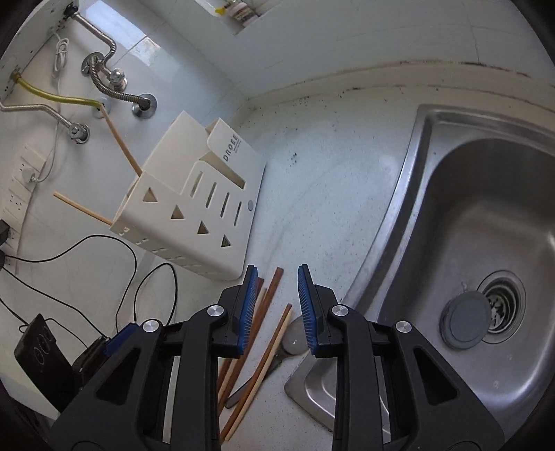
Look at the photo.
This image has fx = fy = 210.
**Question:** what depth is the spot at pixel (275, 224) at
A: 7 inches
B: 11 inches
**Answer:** B

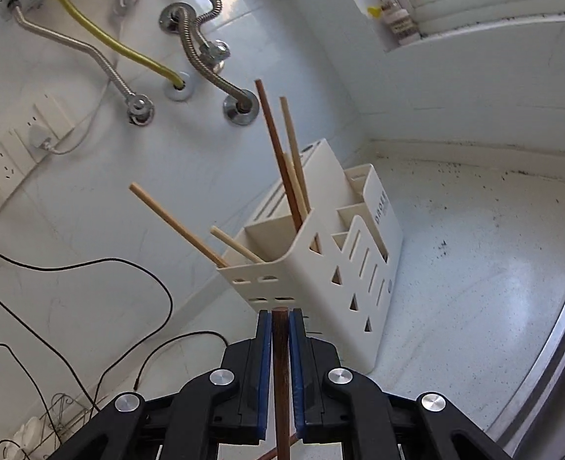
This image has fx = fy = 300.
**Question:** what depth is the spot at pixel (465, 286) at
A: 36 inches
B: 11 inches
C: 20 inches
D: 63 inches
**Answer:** B

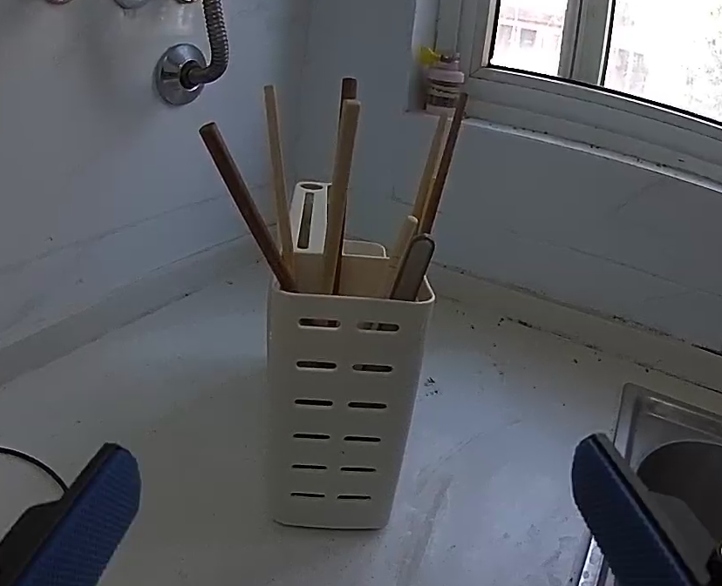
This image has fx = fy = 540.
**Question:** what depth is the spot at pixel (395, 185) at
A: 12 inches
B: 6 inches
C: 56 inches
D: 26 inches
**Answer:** D

